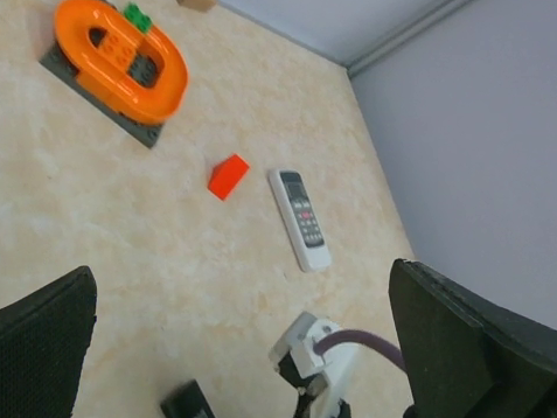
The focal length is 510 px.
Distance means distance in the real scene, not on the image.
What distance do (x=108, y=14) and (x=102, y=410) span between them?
360 millimetres

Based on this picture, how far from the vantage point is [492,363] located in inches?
3.71

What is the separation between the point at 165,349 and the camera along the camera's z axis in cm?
41.9

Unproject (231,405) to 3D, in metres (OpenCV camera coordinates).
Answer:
(-0.043, 0.176, 0.450)

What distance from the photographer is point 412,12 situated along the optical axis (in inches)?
36.93

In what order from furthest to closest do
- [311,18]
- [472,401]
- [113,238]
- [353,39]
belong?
[353,39] → [311,18] → [113,238] → [472,401]

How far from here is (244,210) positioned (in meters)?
0.58

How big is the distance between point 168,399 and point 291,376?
0.12 m

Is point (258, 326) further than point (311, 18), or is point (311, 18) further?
point (311, 18)

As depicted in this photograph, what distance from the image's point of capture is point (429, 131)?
3.084ft

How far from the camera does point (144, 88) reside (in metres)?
0.48

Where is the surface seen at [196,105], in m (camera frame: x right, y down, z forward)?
(-0.096, -0.120, 0.582)

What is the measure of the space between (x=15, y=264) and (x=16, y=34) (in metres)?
0.21

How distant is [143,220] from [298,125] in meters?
0.36

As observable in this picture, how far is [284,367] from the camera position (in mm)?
330

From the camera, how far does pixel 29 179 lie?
0.38 meters

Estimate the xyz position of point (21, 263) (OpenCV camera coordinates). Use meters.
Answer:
(-0.186, 0.039, 0.352)

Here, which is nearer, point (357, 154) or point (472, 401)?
point (472, 401)

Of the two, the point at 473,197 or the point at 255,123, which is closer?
the point at 255,123

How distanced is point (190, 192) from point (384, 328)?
1.181 feet

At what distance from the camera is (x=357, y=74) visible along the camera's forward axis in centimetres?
103.2

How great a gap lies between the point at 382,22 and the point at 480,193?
1.165 feet

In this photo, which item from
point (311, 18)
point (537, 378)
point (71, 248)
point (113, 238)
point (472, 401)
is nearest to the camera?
point (537, 378)
